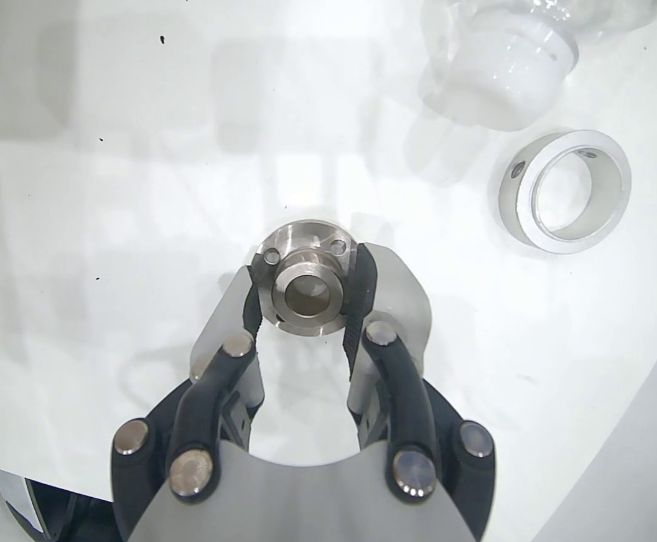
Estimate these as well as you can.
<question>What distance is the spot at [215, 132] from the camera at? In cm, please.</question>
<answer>12.4 cm.</answer>
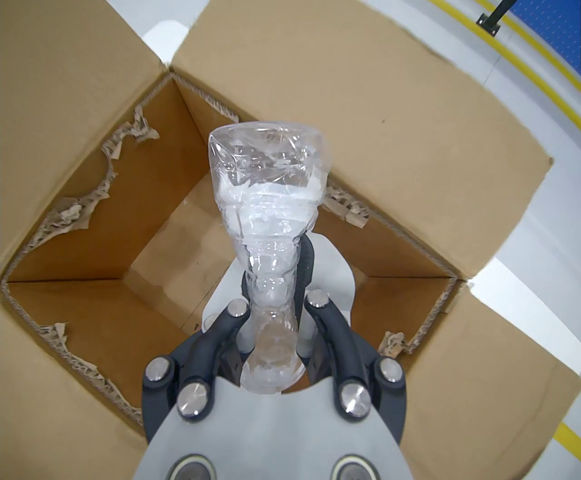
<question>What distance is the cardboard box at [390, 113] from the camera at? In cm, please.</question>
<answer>16.7 cm.</answer>
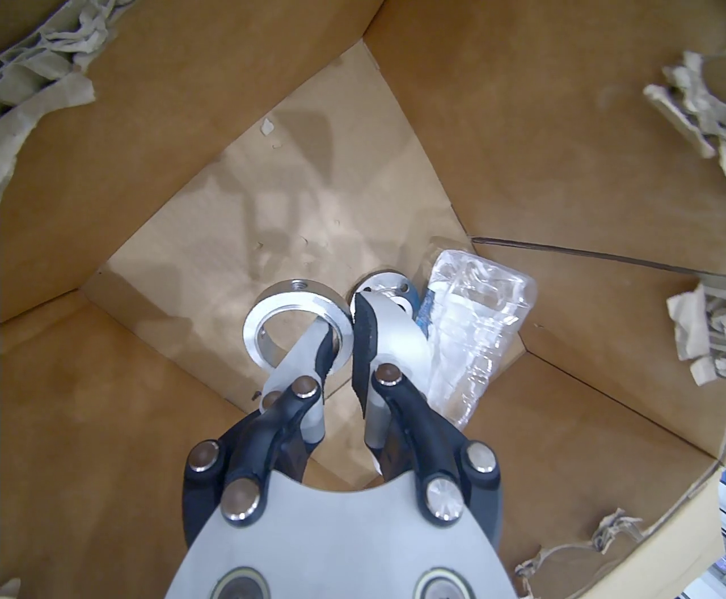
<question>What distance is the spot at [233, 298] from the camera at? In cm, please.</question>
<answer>19.2 cm.</answer>
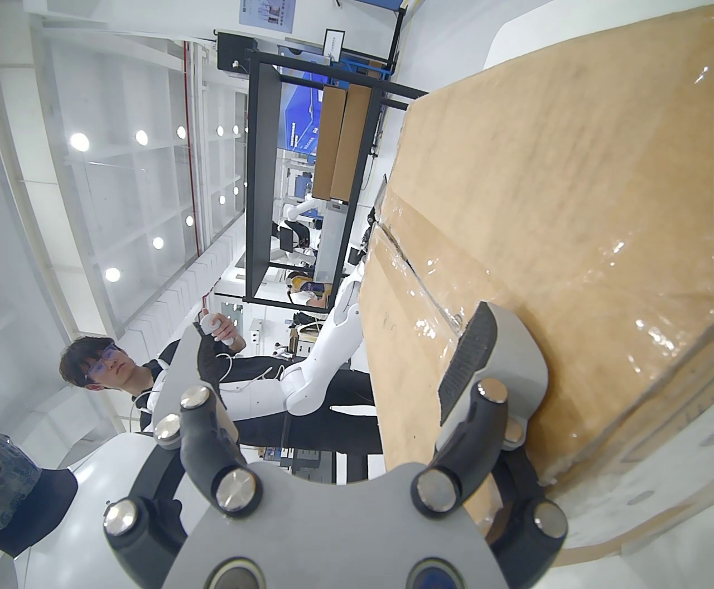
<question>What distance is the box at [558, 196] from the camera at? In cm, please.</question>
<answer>8.3 cm.</answer>
